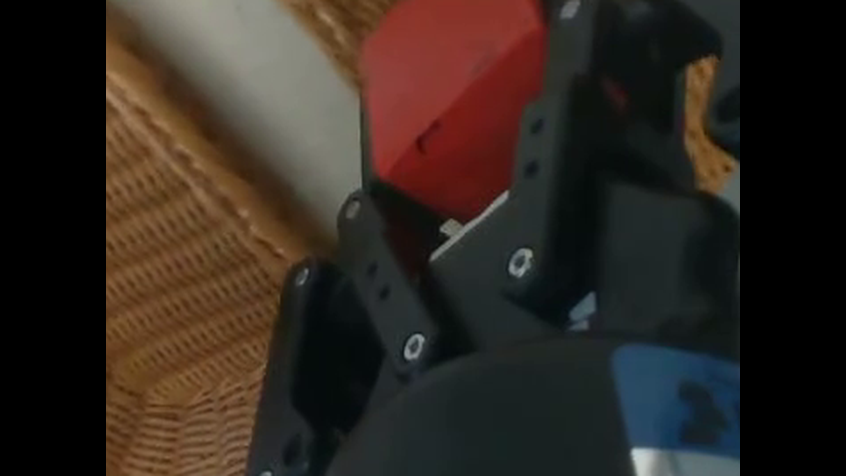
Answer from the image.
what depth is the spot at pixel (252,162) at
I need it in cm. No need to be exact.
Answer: Depth: 44 cm.
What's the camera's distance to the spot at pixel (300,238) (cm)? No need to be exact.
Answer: Around 42 cm.
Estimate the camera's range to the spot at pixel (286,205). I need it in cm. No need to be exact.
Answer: The depth is 44 cm.
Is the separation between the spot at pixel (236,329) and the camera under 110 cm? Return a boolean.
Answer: True
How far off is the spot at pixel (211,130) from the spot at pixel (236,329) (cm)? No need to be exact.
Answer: Close to 15 cm.
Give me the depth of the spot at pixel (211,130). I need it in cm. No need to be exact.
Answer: Depth: 40 cm.
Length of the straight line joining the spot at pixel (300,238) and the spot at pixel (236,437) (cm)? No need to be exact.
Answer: I get 17 cm.
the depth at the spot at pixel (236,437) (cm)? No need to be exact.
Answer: Around 54 cm.
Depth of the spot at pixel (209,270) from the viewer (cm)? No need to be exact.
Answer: Somewhere near 49 cm.
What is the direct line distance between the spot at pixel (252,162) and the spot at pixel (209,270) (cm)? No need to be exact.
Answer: That's roughly 7 cm.
